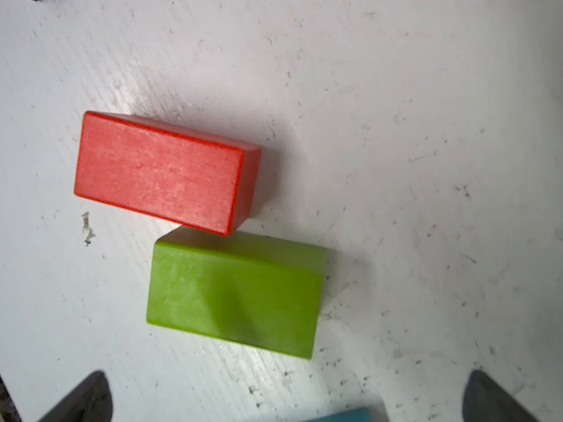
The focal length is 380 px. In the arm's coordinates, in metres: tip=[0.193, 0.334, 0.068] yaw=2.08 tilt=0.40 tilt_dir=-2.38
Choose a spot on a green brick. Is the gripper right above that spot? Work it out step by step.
Green brick: pixel (232, 288)
Spot straight below the gripper: (301, 326)
Offset right in the picture ≈ -0.025 m
Offset up in the picture ≈ 0.011 m
Picture right, in the arm's axes = (cos(yaw), sin(yaw)) = (cos(2.08), sin(2.08)) = (-0.487, 0.873)
Picture up, in the arm's axes = (-sin(yaw), cos(yaw)) = (-0.873, -0.487)
Move = offset right × picture right + offset up × picture up = -0.025 × (-0.487, 0.873) + 0.011 × (-0.873, -0.487) = (0.003, -0.027) m
New position = tip + move = (0.193, 0.334) + (0.003, -0.027) = (0.196, 0.307) m
Length of the move = √(0.003² + (-0.027)²) = 0.027 m
Lined up (within 0.02 m)? 0.027 ≥ 0.02, so no
